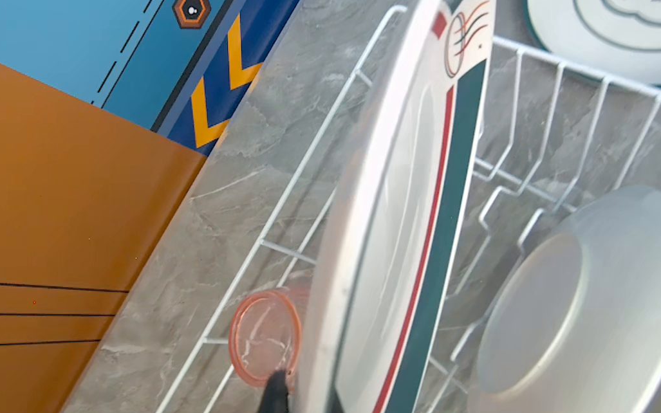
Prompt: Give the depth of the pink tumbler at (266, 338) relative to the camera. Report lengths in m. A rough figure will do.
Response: 0.32 m

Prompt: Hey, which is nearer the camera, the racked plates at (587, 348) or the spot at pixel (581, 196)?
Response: the racked plates at (587, 348)

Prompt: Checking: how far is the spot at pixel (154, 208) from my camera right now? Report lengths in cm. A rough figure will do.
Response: 54 cm

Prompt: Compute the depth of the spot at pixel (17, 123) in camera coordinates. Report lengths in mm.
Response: 373 mm

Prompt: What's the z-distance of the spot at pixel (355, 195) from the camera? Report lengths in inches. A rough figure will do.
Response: 3 in

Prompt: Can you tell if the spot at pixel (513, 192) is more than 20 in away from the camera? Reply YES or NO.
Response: NO

